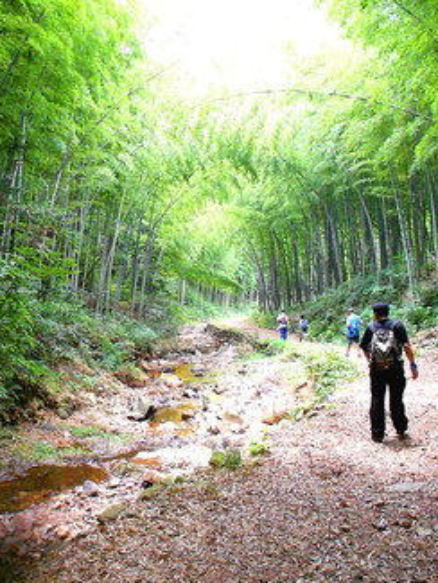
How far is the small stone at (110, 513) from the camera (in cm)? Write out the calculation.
Endpoints: (98, 521), (127, 504)
Actual size ≈ 21.7 cm
Size in the image = √((127 − 98)² + (521 − 504)²) = 34 px
Focal length ≈ 390 px
Distance from the camera = focal length × actual size / size in the image = 390 × 21.7 / 34 = 248.9 cm
